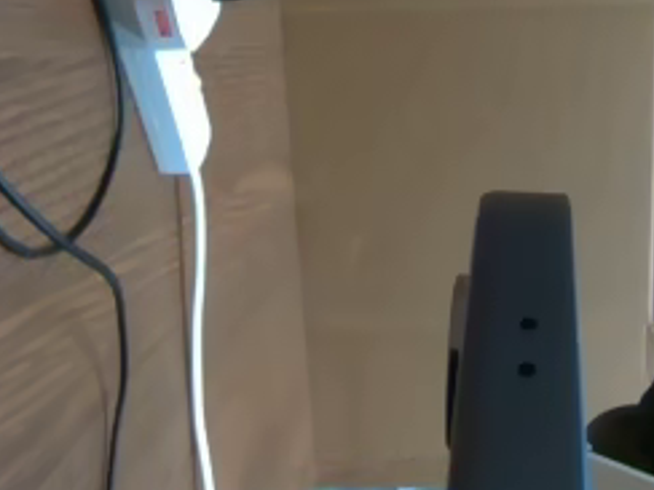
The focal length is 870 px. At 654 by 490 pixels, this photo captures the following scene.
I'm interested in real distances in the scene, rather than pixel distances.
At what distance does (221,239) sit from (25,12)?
1.086 feet

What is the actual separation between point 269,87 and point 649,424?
2.458ft

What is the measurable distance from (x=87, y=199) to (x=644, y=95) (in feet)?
2.262

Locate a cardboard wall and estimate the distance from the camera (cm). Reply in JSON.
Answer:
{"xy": [486, 6], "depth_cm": 98.4}

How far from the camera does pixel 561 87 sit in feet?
3.239

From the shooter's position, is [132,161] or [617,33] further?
[617,33]

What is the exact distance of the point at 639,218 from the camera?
100.3 centimetres

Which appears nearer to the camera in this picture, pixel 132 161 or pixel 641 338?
pixel 132 161

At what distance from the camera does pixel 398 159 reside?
40.91 inches

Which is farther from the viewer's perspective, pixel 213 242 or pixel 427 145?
pixel 427 145

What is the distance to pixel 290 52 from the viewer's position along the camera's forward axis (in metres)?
1.032

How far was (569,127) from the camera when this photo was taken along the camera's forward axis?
99.6 centimetres

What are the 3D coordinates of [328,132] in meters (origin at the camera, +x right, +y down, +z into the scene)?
(0.006, -0.133, 1.045)

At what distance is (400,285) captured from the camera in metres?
1.074

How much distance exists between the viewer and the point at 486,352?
0.093 meters

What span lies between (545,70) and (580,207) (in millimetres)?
167

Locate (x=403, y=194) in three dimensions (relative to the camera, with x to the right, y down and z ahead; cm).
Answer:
(9.5, -6.1, 104.7)

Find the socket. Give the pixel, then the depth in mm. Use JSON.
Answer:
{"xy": [154, 20], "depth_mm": 535}

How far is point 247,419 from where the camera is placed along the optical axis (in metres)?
0.833
